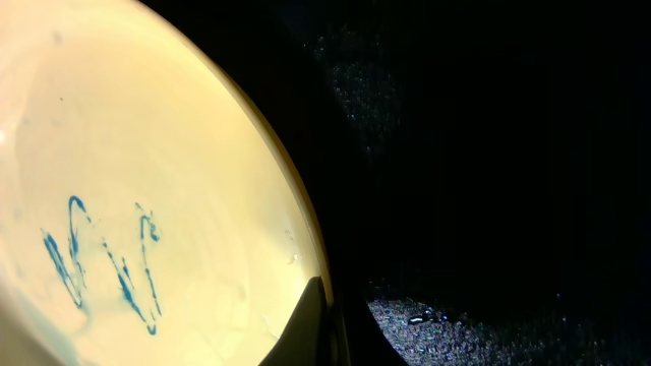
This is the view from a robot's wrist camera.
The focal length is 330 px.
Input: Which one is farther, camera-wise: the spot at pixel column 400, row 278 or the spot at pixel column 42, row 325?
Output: The spot at pixel column 42, row 325.
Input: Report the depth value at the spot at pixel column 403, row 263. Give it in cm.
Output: 9.8 cm.
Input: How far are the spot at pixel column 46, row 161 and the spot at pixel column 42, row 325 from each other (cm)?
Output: 8.9 cm.
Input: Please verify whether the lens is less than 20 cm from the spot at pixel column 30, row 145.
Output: Yes.
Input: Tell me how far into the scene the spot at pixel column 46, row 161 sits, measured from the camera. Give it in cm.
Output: 12.8 cm.
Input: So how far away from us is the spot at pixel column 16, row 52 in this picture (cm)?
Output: 12.1 cm.
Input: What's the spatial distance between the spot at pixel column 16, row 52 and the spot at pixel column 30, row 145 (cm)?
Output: 3.5 cm.
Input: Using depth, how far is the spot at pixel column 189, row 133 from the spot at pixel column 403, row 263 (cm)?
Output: 7.7 cm.
